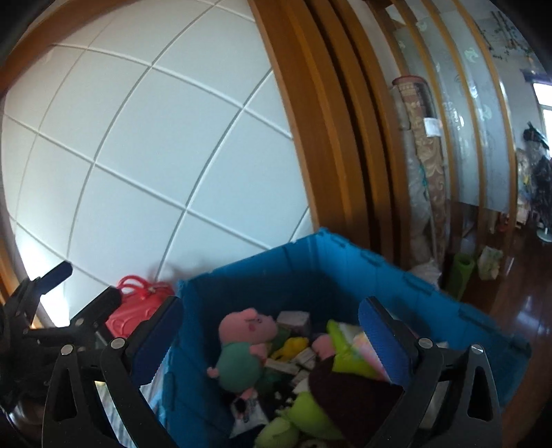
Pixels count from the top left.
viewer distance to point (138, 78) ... 50.2 cm.
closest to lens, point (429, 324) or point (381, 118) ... Point (429, 324).
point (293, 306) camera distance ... 58.2 cm.
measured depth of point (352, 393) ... 18.9 cm.
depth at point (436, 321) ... 22.0 cm.
